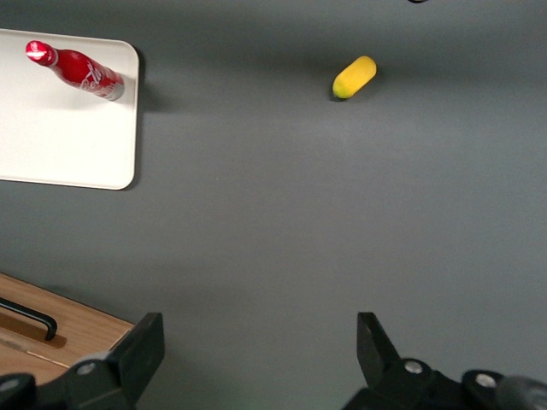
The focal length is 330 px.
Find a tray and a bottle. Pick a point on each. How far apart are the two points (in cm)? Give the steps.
Tray: at (65, 136), depth ~ 60.6 cm
Bottle: at (77, 70), depth ~ 47.1 cm
Offset across the image ~ 12.4 cm
Depth offset = 60.6 - 47.1 = 13.5 cm
Distance = sqrt(offset across the image**2 + depth offset**2) = sqrt(12.4**2 + 13.5**2) = 18.3 cm
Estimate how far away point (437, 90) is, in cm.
60.6
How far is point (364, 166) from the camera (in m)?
0.620
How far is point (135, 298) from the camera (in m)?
0.645
